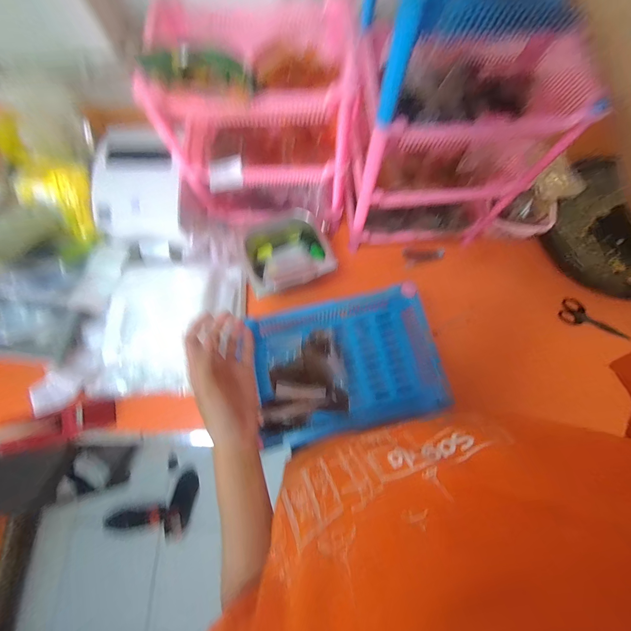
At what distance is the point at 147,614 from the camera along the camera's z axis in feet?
4.027

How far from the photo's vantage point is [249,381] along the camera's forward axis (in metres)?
0.343

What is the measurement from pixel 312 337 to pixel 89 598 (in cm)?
169.8

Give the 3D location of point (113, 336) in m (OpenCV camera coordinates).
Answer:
(-0.404, 0.042, 0.573)

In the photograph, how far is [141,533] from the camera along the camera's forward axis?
131.2 centimetres

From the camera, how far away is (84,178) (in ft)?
1.919

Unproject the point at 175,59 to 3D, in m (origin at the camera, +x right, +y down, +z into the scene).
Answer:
(-0.189, -0.346, 0.387)

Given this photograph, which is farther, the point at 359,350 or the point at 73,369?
the point at 73,369

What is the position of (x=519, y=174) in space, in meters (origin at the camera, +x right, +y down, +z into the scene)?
(0.366, -0.252, 0.514)

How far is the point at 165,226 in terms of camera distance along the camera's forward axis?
0.607 meters

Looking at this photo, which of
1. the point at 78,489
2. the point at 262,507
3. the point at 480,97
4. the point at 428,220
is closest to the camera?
the point at 262,507

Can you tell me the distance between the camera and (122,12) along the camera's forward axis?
0.542 meters

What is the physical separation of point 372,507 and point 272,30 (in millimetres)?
849

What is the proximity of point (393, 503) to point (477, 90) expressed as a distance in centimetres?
56.2

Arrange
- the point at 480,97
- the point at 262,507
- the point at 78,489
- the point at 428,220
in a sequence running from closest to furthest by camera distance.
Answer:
1. the point at 262,507
2. the point at 480,97
3. the point at 428,220
4. the point at 78,489

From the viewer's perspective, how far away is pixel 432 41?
0.347 meters

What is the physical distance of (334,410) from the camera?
464mm

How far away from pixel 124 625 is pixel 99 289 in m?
1.557

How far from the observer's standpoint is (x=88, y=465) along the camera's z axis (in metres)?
1.301

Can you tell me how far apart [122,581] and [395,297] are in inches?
67.66

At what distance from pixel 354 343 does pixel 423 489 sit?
0.907 feet

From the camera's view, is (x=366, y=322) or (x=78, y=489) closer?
(x=366, y=322)

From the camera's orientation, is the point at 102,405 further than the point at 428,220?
No
